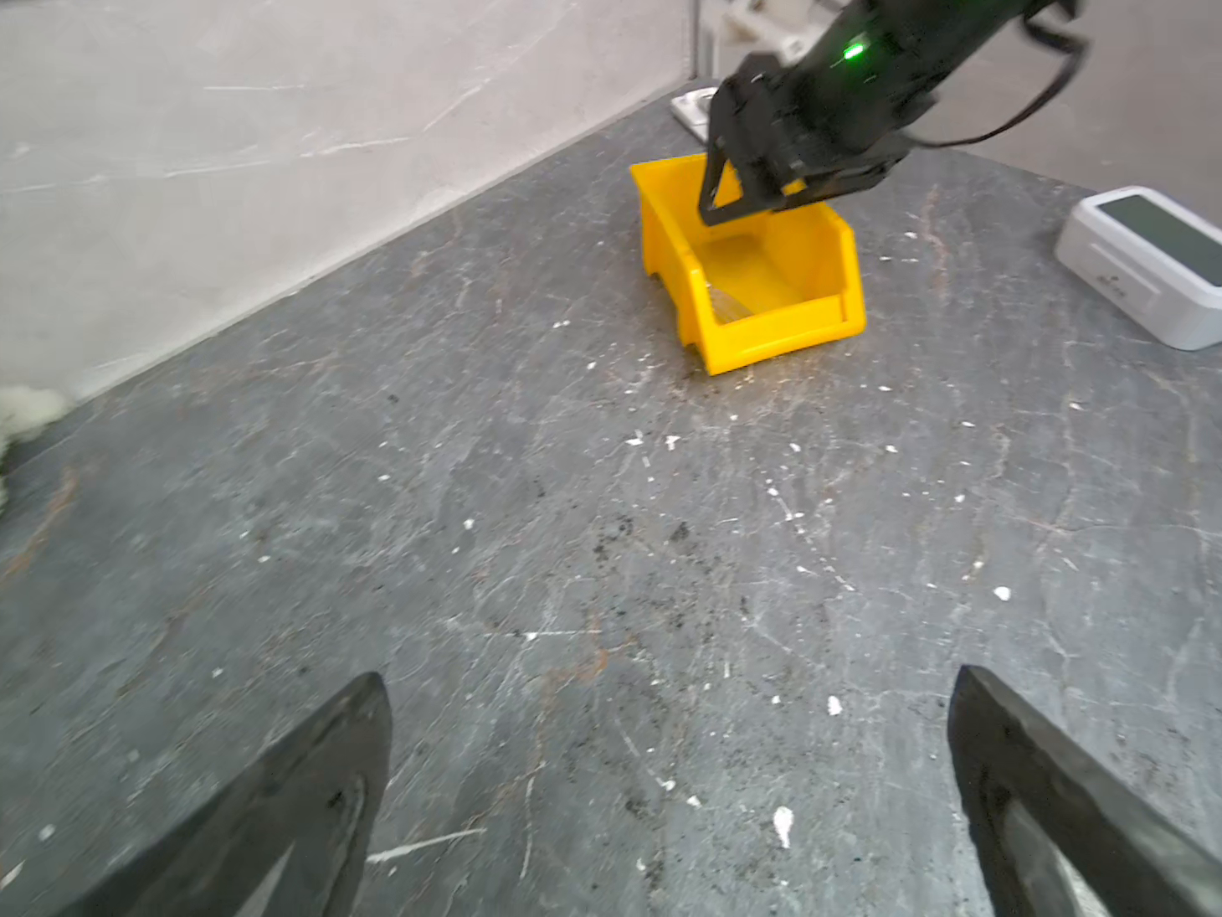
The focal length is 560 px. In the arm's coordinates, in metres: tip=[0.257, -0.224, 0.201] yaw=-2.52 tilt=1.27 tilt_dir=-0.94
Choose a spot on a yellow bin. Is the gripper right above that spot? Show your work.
Yellow bin: at (758, 276)
Going straight down, the gripper lands at: (688, 890)
Error right in the image ≈ 0.071 m
Error up in the image ≈ 0.389 m
Image right, in the arm's axes = (cos(yaw), sin(yaw)) = (cos(-2.52), sin(-2.52)) = (-0.813, -0.582)
Image up, in the arm's axes = (-sin(yaw), cos(yaw)) = (0.582, -0.813)
Move = error right × image right + error up × image up = 0.071 × (-0.813, -0.582) + 0.389 × (0.582, -0.813) = (0.169, -0.358) m
New position = tip + move = (0.257, -0.224) + (0.169, -0.358) = (0.426, -0.582) m
Length of the move = √(0.169² + (-0.358)²) = 0.396 m
Lined up (within 0.02 m)? 0.396 ≥ 0.02, so no
